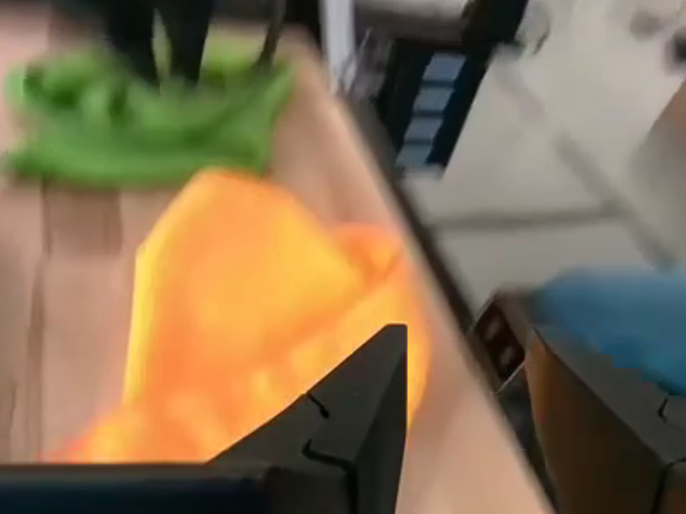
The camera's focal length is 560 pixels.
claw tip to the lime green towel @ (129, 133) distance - 13 inches
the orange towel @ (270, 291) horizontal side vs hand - left
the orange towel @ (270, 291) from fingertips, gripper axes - left 3 inches, down 2 inches, forward 6 inches
